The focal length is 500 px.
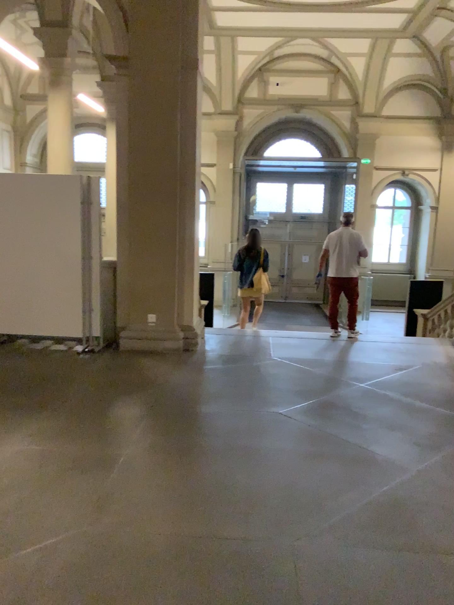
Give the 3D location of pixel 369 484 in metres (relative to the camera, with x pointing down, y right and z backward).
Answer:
(1.07, 0.82, -2.94)

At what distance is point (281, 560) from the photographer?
225 centimetres

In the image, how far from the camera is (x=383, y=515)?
263cm

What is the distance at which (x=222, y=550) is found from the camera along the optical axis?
2307mm

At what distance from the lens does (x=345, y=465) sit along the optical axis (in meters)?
3.15

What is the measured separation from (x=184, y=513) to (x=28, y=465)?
107cm

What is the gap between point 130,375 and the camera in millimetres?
4801

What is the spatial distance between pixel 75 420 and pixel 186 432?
0.84 m

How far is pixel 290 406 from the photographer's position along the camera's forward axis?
4.14 metres

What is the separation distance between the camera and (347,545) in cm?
238

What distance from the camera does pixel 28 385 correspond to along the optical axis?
4.36m

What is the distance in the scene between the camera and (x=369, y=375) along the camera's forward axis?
16.4 ft

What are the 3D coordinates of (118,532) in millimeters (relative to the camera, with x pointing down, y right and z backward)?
(1115, -529, -2426)

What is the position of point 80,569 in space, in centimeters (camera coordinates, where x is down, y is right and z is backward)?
(115, -63, -216)

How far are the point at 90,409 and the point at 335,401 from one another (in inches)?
79.7

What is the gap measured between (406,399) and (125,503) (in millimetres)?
2683
